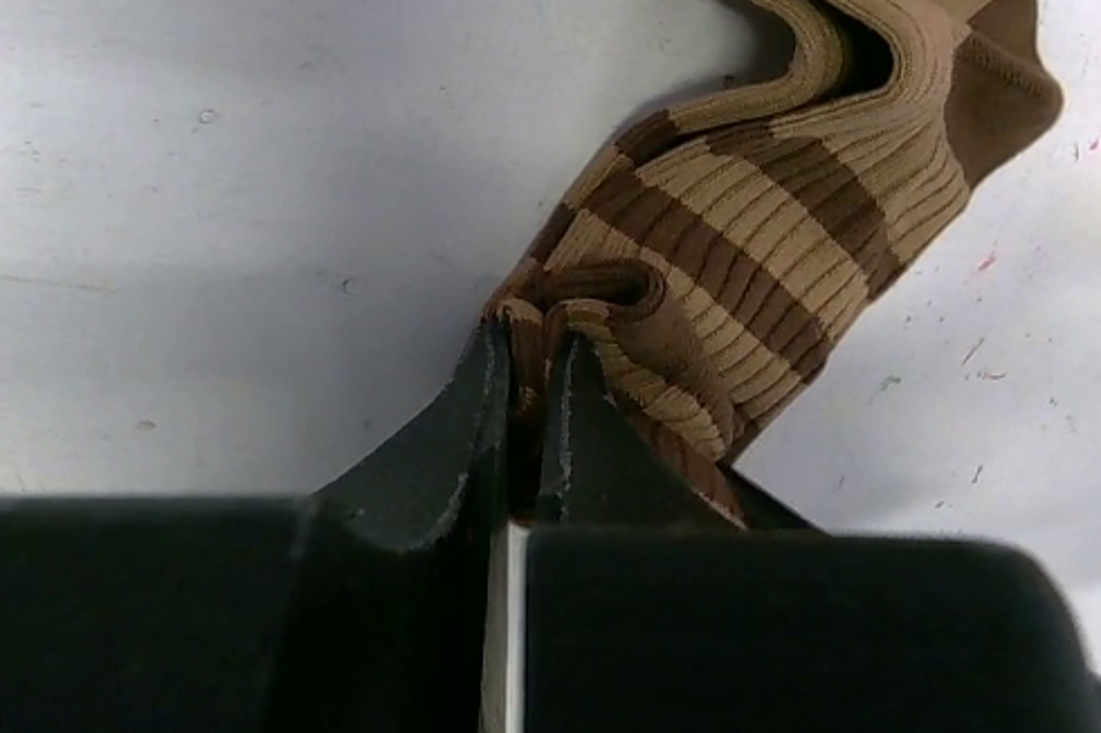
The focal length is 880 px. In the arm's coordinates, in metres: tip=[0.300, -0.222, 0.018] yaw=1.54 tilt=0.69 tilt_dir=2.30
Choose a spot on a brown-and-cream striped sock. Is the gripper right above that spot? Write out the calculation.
Brown-and-cream striped sock: pixel (762, 241)
Going straight down, the gripper lands at: (516, 324)
Gap right in the picture ≈ 0.036 m
Gap up in the picture ≈ 0.017 m
Picture right, in the arm's axes = (cos(yaw), sin(yaw)) = (cos(1.54), sin(1.54)) = (0.031, 1.000)
Picture up, in the arm's axes = (-sin(yaw), cos(yaw)) = (-1.000, 0.031)
Move = gap right · picture right + gap up · picture up = 0.036 · (0.031, 1.000) + 0.017 · (-1.000, 0.031) = (-0.016, 0.037) m
New position = tip + move = (0.300, -0.222) + (-0.016, 0.037) = (0.284, -0.185) m
Length of the move = √((-0.016)² + 0.037²) = 0.040 m
Lined up (within 0.02 m)? 0.040 ≥ 0.02, so no
